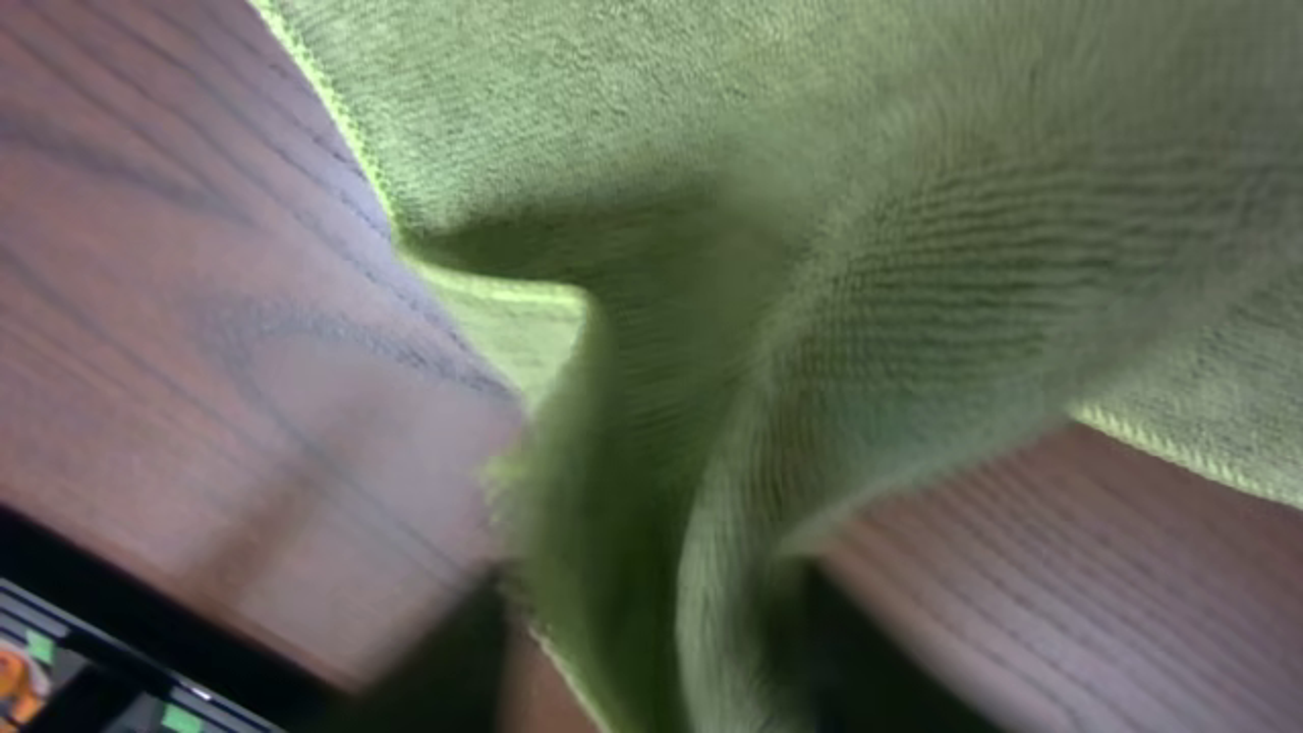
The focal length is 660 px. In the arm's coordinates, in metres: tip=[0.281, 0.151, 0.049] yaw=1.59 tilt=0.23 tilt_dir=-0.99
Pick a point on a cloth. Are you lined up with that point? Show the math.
Cloth: pixel (825, 237)
Spot straight below the gripper: (691, 415)
Gap right in the image ~ 0.021 m
Gap up in the image ~ 0.038 m
Image right, in the arm's axes = (cos(yaw), sin(yaw)) = (cos(1.59), sin(1.59)) = (-0.019, 1.000)
Image up, in the arm's axes = (-sin(yaw), cos(yaw)) = (-1.000, -0.019)
Move = gap right * image right + gap up * image up = 0.021 * (-0.019, 1.000) + 0.038 * (-1.000, -0.019) = (-0.038, 0.020) m
New position = tip + move = (0.281, 0.151) + (-0.038, 0.020) = (0.243, 0.171) m
Length of the move = sqrt((-0.038)**2 + 0.020**2) = 0.043 m
Lined up (within 0.02 m)? 0.043 >= 0.02, so no
